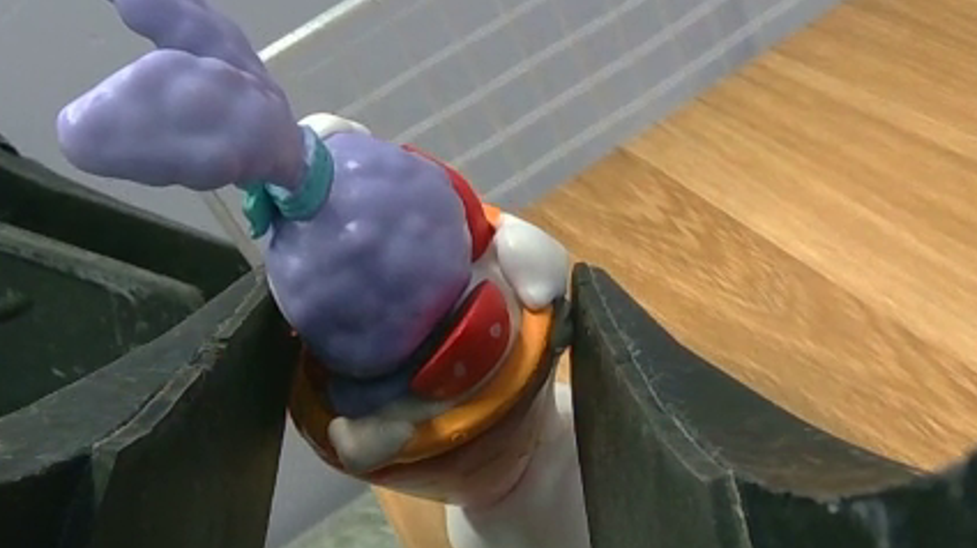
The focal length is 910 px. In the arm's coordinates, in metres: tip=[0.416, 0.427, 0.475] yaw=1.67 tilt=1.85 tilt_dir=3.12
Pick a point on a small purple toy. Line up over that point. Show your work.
Small purple toy: pixel (422, 295)
Spot straight below the gripper: (429, 287)
Error right in the image: about 0.008 m
Error up in the image: about -0.024 m
Image right, in the arm's axes = (cos(yaw), sin(yaw)) = (cos(1.67), sin(1.67)) = (-0.099, 0.995)
Image up, in the arm's axes = (-sin(yaw), cos(yaw)) = (-0.995, -0.099)
Move = error right * image right + error up * image up = 0.008 * (-0.099, 0.995) + (-0.024) * (-0.995, -0.099) = (0.023, 0.010) m
Goal = tip + move = (0.416, 0.427) + (0.023, 0.010) = (0.439, 0.437) m
Length of the move = sqrt(0.023^2 + 0.010^2) = 0.025 m
Lined up to begin with (within 0.02 m)? 0.025 >= 0.02, so no
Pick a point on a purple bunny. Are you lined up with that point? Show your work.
Purple bunny: pixel (360, 215)
Spot straight below the gripper: (429, 287)
Error right in the image: about 0.005 m, ignoring height (the point only appears left of the landing spot because of the viewpoint)
Error up in the image: about -0.021 m, ignoring height (the point only appears above the landing spot because of the viewpoint)
Image right, in the arm's axes = (cos(yaw), sin(yaw)) = (cos(1.67), sin(1.67)) = (-0.099, 0.995)
Image up, in the arm's axes = (-sin(yaw), cos(yaw)) = (-0.995, -0.099)
Move = error right * image right + error up * image up = 0.005 * (-0.099, 0.995) + (-0.021) * (-0.995, -0.099) = (0.020, 0.007) m
Goal = tip + move = (0.416, 0.427) + (0.020, 0.007) = (0.436, 0.434) m
Length of the move = sqrt(0.020^2 + 0.007^2) = 0.021 m
Lined up (within 0.02 m)? 0.021 >= 0.02, so no
